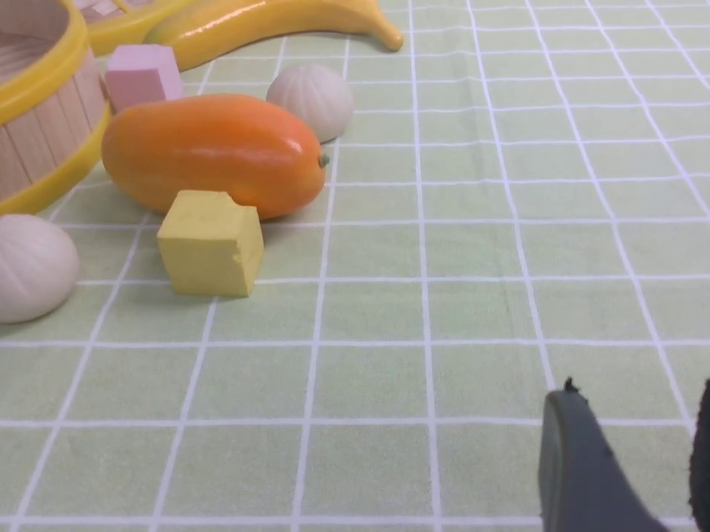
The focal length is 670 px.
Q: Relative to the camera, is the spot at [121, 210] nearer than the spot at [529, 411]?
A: No
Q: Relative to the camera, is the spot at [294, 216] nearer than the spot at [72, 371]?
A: No
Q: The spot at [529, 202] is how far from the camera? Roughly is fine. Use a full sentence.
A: The camera sees the spot at [529, 202] at a depth of 34 centimetres.
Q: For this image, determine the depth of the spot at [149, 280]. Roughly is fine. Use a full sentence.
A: The depth of the spot at [149, 280] is 32 centimetres.
